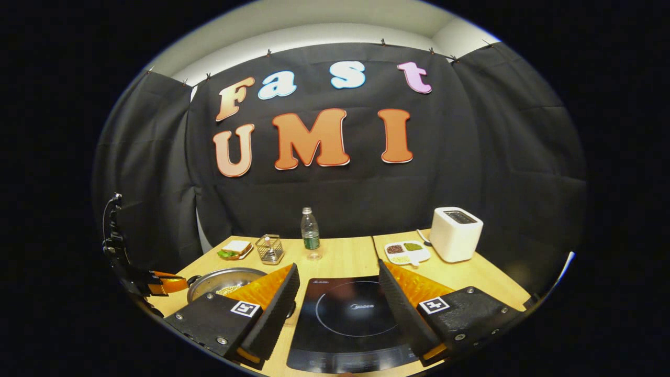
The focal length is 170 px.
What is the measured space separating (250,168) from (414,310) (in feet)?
2.949

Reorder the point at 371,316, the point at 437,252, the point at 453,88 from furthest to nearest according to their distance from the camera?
the point at 453,88
the point at 437,252
the point at 371,316

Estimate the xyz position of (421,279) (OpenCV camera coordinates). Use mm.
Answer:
(63, 74, 97)

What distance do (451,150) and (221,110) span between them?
4.282 feet

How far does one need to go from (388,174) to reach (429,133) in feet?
1.085

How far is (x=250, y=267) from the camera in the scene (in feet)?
1.609

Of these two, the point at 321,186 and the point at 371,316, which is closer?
the point at 371,316

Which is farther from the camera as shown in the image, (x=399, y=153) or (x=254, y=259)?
(x=399, y=153)

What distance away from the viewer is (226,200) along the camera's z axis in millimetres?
807

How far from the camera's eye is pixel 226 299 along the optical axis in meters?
0.062

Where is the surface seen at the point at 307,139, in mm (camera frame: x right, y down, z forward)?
(-136, -281, 739)

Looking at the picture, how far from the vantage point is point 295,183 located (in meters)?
0.787

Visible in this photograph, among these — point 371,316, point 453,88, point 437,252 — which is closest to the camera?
point 371,316

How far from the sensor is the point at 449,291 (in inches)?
2.78

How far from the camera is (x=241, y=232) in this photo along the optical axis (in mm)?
850

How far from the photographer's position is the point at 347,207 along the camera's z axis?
0.793 metres

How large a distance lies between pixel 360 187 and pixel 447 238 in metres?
0.460

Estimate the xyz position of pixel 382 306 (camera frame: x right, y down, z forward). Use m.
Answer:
(0.094, 0.267, 0.259)

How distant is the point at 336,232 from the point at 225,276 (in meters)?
0.576

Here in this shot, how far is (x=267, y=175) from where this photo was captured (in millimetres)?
786

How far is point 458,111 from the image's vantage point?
2.135 ft

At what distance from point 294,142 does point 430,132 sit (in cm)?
67.2

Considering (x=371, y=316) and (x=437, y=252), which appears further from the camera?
(x=437, y=252)
